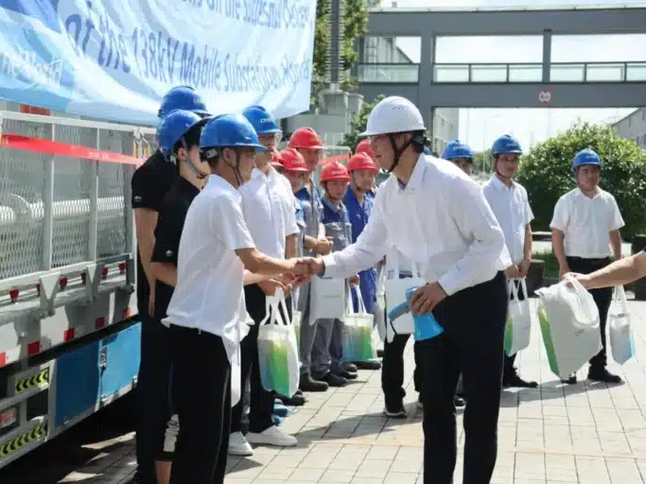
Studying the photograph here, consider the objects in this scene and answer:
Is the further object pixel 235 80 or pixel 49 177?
pixel 235 80

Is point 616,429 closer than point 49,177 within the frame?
No

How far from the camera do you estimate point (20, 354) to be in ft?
15.6

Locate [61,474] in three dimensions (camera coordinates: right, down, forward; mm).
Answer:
(-1637, 1451, 6358)

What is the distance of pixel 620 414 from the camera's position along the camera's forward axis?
26.4ft

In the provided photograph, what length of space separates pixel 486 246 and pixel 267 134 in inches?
94.4

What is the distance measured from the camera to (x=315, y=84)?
1099 inches

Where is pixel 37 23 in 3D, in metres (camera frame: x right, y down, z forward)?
(-1.47, -1.13, 5.24)

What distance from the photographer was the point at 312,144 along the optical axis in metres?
8.66

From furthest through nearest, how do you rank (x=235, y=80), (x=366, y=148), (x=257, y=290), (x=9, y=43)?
(x=366, y=148), (x=235, y=80), (x=257, y=290), (x=9, y=43)

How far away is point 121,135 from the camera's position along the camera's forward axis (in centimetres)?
626

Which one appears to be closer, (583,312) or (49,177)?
(49,177)

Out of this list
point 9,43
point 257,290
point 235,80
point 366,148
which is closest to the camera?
point 9,43

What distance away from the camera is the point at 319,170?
15000 millimetres

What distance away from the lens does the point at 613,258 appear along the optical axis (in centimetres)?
954

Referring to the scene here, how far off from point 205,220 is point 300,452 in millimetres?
2723

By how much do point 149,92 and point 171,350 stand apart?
7.97ft

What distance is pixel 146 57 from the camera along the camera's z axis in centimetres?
656

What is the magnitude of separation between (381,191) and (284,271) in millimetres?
825

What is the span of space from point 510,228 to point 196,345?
15.6 feet

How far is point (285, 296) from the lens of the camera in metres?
7.14

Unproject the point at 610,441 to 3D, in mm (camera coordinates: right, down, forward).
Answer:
(2027, 1410, 7165)

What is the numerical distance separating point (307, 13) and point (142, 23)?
350 cm
